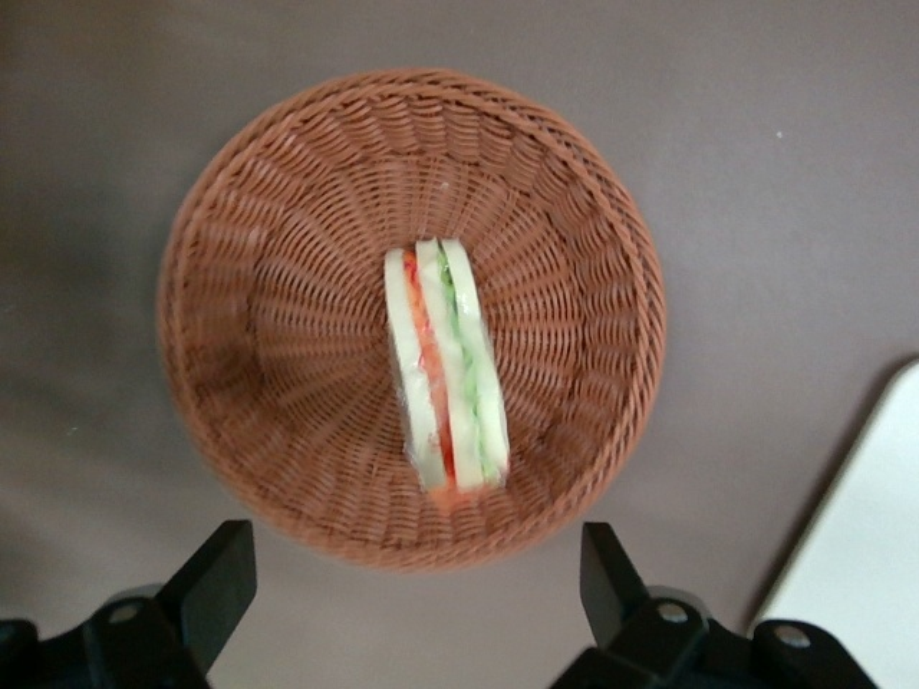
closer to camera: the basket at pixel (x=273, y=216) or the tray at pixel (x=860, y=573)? the basket
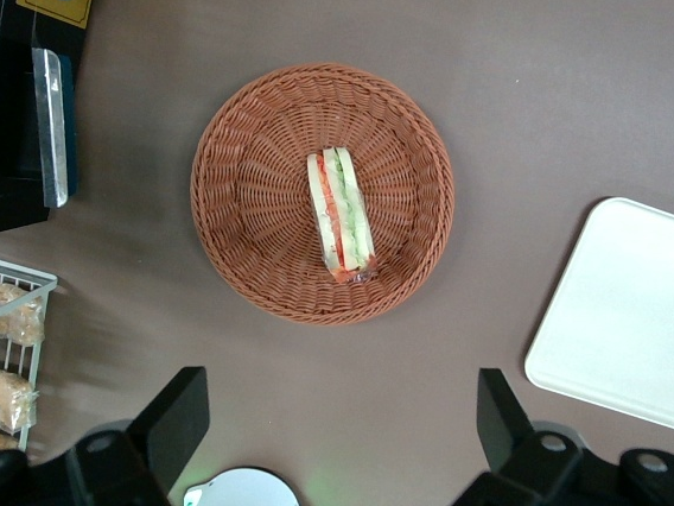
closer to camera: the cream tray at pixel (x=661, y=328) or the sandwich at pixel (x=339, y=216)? the sandwich
